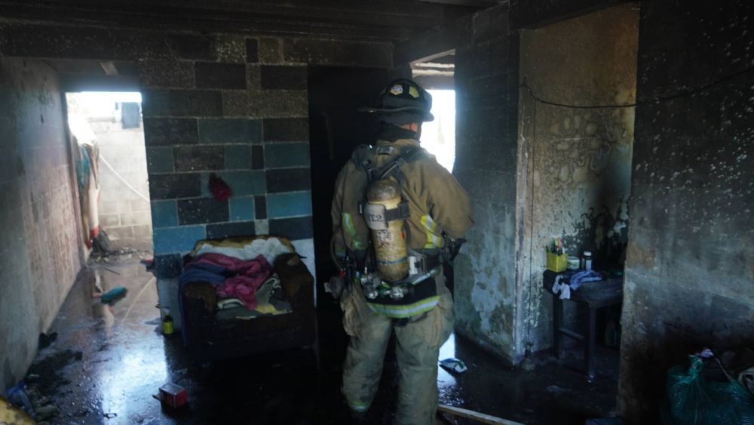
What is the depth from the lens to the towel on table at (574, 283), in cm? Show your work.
Opposite edges: (553, 294), (594, 270)
Physical span across the view ≈ 32.8 cm
Apparent span = √((594 - 553)² + (294 - 270)²) = 48 px
Focal length ≈ 500 px
Distance = focal length × physical span / apparent span = 500 × 32.8 / 48 = 341.7 cm
